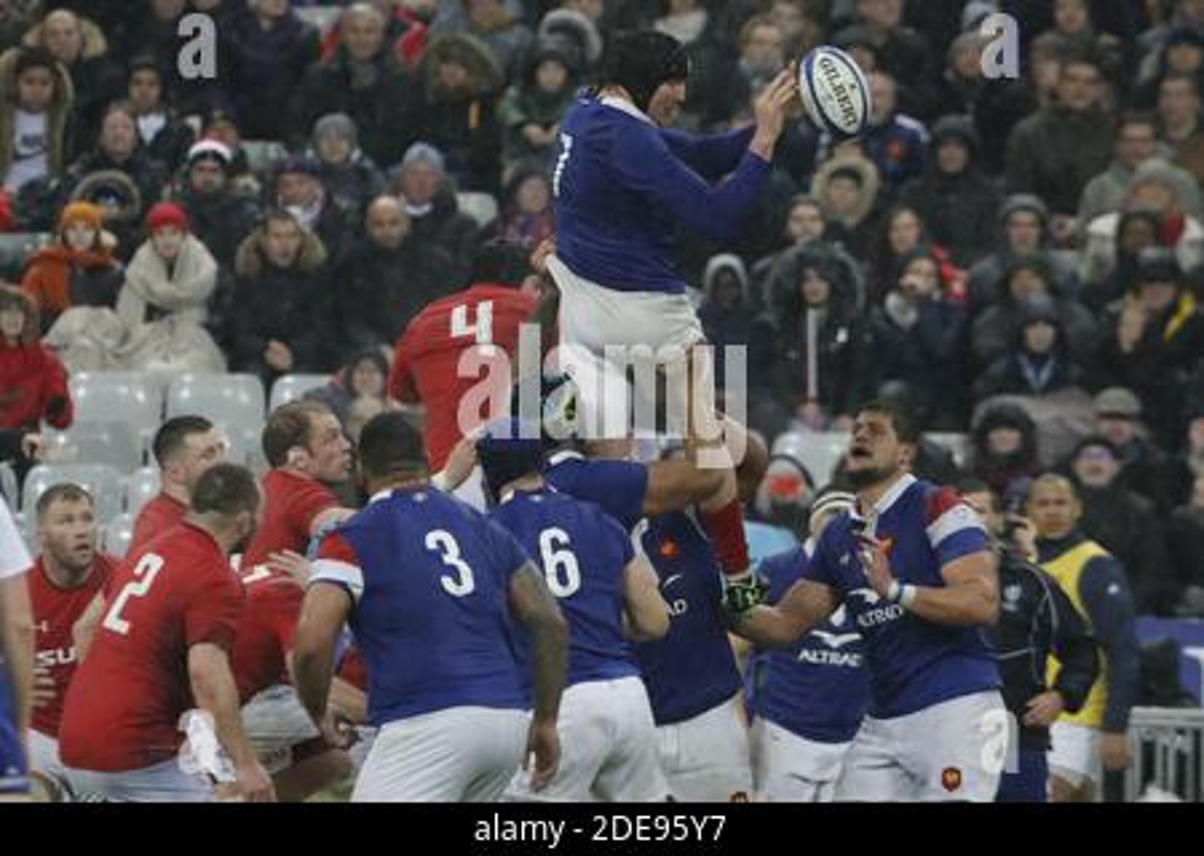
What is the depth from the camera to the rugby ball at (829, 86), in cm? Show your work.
Opposite edges: (833, 46), (833, 136)
Physical size across the line of sight ~ 34.9 cm
Apparent size = 136 - 46 = 90 px
Focal length ~ 3460 px
Distance = focal length * physical size / apparent size = 3460 * 34.9 / 90 = 1341.7 cm
